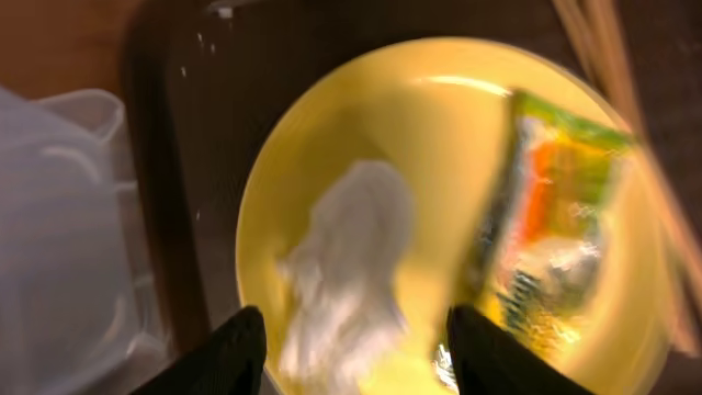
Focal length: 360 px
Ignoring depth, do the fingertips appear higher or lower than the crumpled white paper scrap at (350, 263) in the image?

lower

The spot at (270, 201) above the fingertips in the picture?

yes

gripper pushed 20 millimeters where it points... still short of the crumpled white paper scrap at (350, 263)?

yes

